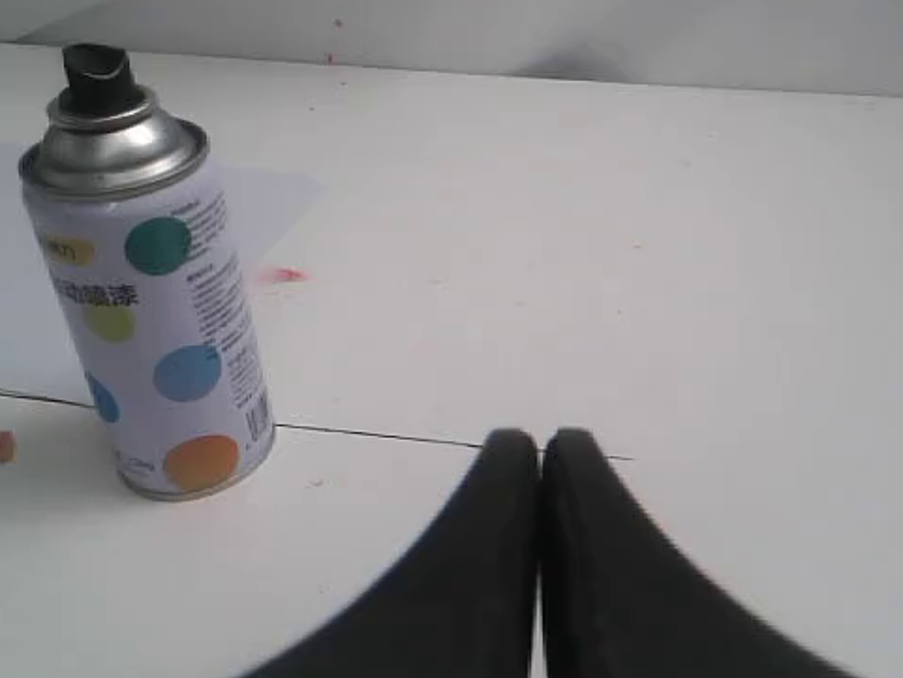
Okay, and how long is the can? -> I make the can about 17.0 centimeters.
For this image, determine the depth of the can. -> That's 31.0 centimeters.
